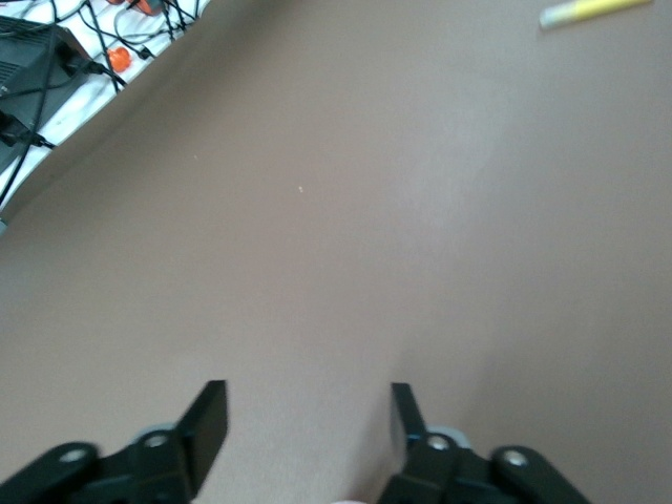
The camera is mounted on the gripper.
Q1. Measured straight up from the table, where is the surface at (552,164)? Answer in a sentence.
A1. Its height is 0.0 cm.

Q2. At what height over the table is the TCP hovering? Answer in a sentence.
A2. The drop is 15.5 cm.

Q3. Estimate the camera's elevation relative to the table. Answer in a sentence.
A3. It's 32.5 cm up.

